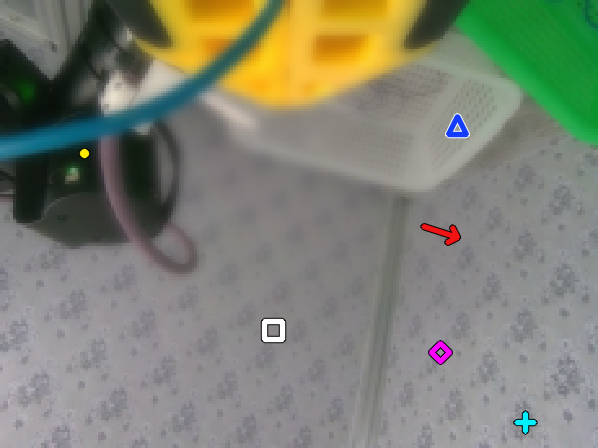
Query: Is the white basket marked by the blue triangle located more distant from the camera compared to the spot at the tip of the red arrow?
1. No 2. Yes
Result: 1
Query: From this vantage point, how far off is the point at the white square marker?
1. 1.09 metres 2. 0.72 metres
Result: 2
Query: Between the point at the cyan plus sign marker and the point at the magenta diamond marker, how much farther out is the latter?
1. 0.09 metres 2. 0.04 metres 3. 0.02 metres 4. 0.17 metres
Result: 4
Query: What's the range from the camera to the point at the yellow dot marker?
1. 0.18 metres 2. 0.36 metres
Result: 1
